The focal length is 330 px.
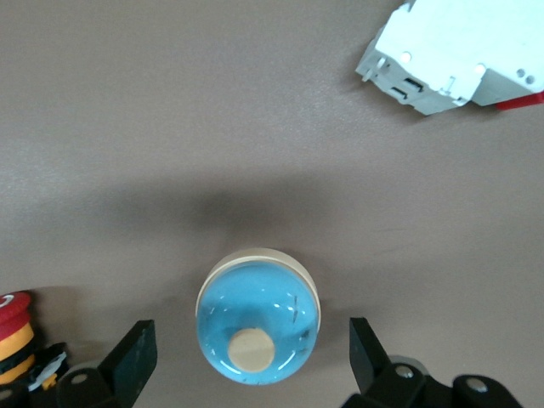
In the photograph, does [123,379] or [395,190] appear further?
[395,190]

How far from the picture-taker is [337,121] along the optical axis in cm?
16.1

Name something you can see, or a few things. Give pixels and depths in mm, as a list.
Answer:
- blue bell [259, 316]: 140 mm

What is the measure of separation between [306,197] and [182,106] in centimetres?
7.6

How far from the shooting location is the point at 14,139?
0.539ft

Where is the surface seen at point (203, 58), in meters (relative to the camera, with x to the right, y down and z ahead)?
(-0.034, -0.071, 0.157)

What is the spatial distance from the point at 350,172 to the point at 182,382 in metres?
0.147

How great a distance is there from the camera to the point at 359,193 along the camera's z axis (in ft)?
0.545

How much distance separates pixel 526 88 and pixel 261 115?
0.359 ft

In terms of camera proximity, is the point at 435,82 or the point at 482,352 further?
the point at 482,352

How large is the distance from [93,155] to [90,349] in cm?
10.6

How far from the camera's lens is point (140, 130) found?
0.534 feet

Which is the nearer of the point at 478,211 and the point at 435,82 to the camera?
the point at 435,82

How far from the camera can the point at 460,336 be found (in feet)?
0.579

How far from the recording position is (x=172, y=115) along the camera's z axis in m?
0.162

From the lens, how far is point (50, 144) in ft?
0.540

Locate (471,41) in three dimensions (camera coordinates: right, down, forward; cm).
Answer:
(7.5, -6.2, 12.3)

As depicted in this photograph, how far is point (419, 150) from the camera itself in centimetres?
16.3
